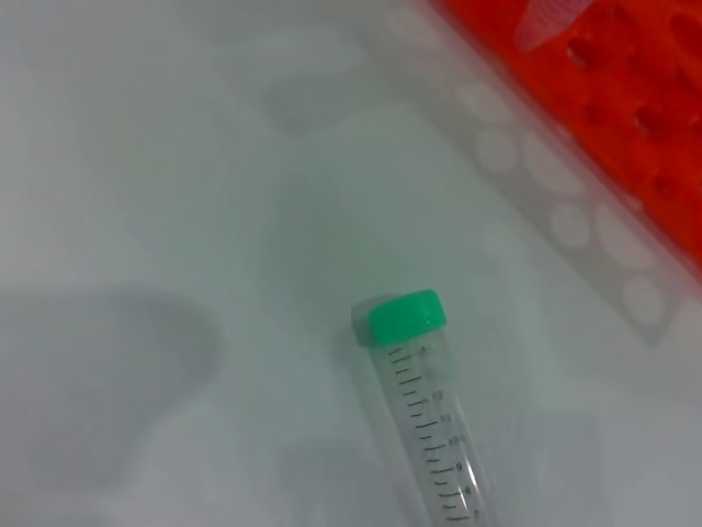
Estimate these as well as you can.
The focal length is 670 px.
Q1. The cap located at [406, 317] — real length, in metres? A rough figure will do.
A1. Best guess, 0.02 m.

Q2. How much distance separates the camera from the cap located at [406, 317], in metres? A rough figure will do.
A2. Close to 0.19 m.

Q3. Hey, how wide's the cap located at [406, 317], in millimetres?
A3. Maybe 12 mm.

